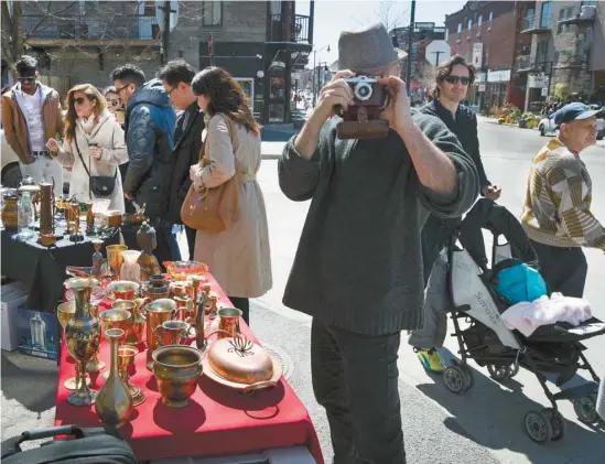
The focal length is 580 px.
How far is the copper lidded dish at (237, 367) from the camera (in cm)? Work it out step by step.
Endpoints: (202, 363), (281, 363)
Physical span ≈ 27.5 cm
Span in the image = 281 − 202 = 79 px
Distance = focal length × physical span / span in the image = 580 × 27.5 / 79 = 201.9 cm
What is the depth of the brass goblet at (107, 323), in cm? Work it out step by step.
Endpoints: (104, 310), (107, 377)
Physical span ≈ 25.7 cm
Span in the image = √((107 − 104)² + (377 − 310)²) = 67 px
Distance = focal length × physical span / span in the image = 580 × 25.7 / 67 = 222.5 cm
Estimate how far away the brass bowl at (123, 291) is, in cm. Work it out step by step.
Endpoints: (106, 288), (138, 290)
Physical span ≈ 14.4 cm
Span in the image = √((138 − 106)² + (290 − 288)²) = 32 px
Distance = focal length × physical span / span in the image = 580 × 14.4 / 32 = 261.0 cm
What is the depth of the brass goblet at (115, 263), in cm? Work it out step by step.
Endpoints: (122, 244), (114, 278)
Physical span ≈ 19.0 cm
Span in the image = √((122 − 114)² + (278 − 244)²) = 35 px
Distance = focal length × physical span / span in the image = 580 × 19.0 / 35 = 314.9 cm
